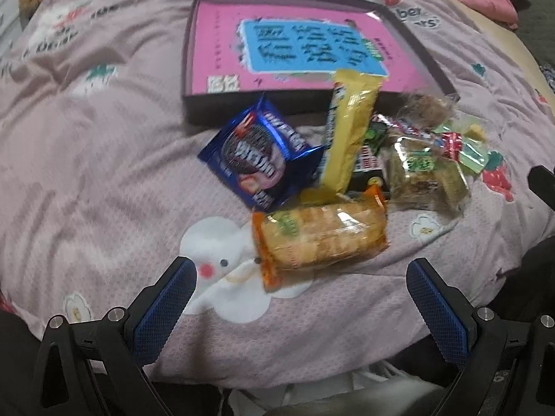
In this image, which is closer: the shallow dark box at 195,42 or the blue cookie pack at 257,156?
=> the blue cookie pack
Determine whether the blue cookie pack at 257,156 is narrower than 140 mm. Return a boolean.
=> true
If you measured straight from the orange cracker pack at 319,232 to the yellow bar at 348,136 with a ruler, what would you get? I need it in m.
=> ~0.071 m
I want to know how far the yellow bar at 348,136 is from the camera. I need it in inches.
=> ~7.0 in
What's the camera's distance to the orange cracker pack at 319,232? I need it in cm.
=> ~15.5 cm
